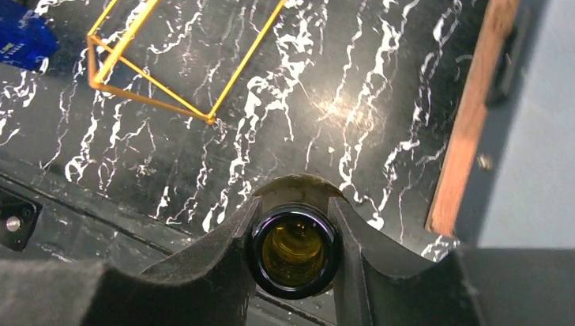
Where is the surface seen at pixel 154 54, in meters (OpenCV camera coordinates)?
(-0.173, -0.141, 0.447)

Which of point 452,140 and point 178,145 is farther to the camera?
point 178,145

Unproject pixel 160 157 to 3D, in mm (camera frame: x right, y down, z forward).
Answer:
(-163, -8, 447)

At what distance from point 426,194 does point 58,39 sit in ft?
1.71

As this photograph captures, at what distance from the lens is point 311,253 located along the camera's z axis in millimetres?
119

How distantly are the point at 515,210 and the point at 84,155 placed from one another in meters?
0.50

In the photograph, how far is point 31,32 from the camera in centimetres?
43.2

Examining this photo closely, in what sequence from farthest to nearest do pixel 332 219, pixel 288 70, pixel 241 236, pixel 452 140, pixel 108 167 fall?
pixel 108 167 → pixel 288 70 → pixel 452 140 → pixel 332 219 → pixel 241 236

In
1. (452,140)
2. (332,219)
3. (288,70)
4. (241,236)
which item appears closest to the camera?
(241,236)

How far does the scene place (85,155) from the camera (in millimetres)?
464

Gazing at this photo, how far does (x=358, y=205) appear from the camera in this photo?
1.336 feet

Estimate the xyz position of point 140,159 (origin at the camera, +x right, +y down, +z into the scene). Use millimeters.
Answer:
(-191, -5, 451)

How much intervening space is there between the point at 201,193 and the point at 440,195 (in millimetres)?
287

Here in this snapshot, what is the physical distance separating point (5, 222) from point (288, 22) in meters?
0.47

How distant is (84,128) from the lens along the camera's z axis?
0.46m

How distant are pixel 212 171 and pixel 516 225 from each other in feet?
1.22

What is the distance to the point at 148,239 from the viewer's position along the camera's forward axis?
450mm

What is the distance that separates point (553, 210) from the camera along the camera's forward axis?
3.91 inches

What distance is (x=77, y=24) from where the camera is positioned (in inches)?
18.31

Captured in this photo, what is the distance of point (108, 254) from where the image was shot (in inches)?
18.05

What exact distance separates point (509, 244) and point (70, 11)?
562 millimetres

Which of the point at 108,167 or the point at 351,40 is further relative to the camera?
the point at 108,167

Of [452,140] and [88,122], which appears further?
[88,122]
